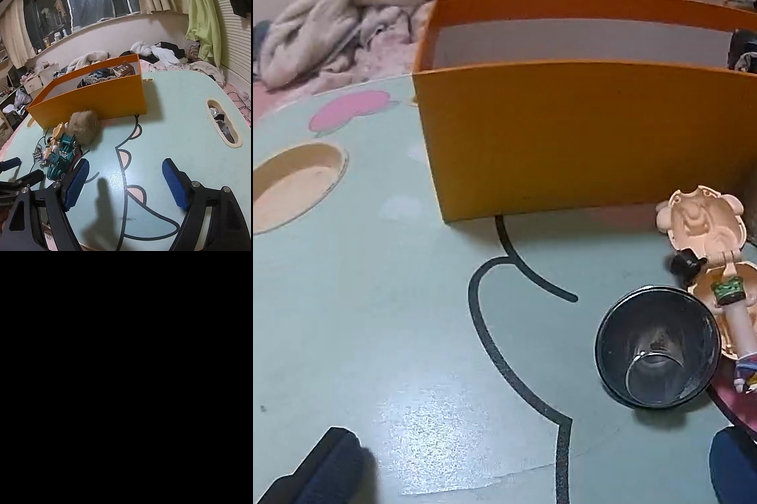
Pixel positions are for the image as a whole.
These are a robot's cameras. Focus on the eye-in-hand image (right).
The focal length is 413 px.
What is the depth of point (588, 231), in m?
0.16
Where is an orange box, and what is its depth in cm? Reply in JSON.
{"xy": [644, 153], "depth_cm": 14.6}
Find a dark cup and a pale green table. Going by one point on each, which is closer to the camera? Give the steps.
Dark cup: pixel (657, 346), depth: about 11.3 cm
Pale green table: pixel (337, 327), depth: about 13.8 cm
Comparison: 11.3 < 13.8
Closer to the camera: dark cup
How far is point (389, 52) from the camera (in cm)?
77.3
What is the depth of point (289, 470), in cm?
10.7
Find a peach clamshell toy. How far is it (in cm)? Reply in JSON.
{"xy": [710, 233], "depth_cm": 13.0}
